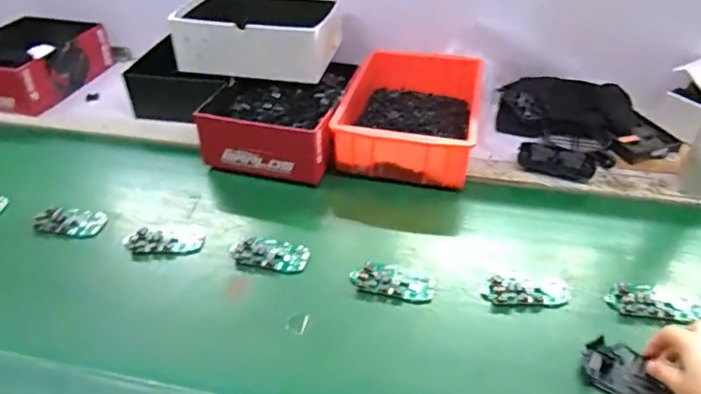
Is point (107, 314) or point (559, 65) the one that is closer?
point (107, 314)

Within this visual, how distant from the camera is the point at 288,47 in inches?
31.22

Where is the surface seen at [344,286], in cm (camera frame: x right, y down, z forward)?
(-0.7, 10.7, 60.9)

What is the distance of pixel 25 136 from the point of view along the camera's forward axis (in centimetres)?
91.8

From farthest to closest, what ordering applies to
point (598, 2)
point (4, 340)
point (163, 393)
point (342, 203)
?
point (598, 2) → point (342, 203) → point (4, 340) → point (163, 393)

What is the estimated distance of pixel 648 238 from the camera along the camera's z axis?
27.59 inches

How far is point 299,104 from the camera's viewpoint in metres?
0.830

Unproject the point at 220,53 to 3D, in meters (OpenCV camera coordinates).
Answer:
(-0.208, -0.230, 0.820)

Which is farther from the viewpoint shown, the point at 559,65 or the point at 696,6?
the point at 559,65

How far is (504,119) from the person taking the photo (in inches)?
34.23

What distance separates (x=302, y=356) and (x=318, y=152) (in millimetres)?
298

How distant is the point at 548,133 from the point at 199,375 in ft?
2.042

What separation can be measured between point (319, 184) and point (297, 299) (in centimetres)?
21.4

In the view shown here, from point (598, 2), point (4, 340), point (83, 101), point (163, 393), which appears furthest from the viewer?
point (83, 101)

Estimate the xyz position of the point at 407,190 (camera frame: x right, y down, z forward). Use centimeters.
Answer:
(8.6, -0.9, 77.3)

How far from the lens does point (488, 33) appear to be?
980 mm

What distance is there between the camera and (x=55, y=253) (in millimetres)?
664

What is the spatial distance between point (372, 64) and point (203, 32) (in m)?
0.291

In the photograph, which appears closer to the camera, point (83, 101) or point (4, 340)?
point (4, 340)

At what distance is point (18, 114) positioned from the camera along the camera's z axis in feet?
3.018

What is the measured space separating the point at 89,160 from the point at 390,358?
26.98 inches

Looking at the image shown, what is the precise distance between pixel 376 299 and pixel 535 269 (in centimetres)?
20.6

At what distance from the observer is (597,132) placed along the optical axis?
815 mm
